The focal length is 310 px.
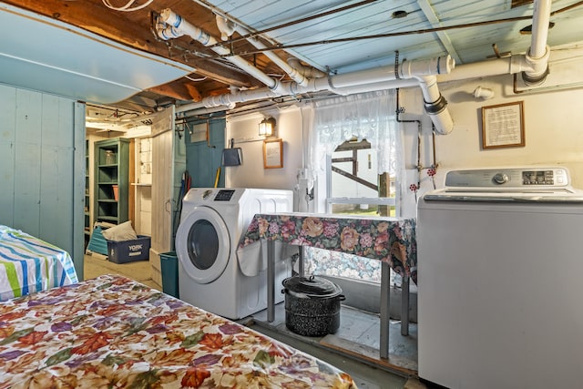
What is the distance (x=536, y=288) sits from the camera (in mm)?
1479

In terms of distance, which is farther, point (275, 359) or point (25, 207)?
point (25, 207)

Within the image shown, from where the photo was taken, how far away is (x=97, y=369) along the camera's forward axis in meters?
0.68

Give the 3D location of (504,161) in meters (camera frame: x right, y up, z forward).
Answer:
(1.58, 0.24, 2.31)

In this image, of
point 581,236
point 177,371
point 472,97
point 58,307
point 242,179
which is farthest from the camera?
point 242,179

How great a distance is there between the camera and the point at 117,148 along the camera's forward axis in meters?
5.32

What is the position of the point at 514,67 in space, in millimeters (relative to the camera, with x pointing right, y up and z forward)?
(1470, 836, 2057)

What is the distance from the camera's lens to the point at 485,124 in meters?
2.37

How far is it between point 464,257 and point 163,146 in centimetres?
335

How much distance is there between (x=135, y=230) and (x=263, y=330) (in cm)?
381

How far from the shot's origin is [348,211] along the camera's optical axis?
126 inches

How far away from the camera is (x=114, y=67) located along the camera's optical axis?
2236mm

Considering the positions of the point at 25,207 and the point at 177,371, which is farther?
the point at 25,207

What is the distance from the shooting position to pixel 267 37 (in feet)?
6.66

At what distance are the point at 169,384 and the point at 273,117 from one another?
3124 millimetres

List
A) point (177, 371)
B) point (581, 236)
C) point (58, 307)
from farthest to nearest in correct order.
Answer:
1. point (581, 236)
2. point (58, 307)
3. point (177, 371)

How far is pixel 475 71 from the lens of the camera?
2.21 m

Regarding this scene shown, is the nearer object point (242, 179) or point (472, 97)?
point (472, 97)

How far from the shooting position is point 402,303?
95.0 inches

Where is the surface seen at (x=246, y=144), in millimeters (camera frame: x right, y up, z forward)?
(-546, 607, 3773)

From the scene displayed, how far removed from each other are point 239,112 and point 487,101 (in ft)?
8.27

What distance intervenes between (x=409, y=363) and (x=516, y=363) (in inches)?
26.3

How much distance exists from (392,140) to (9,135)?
3.17m
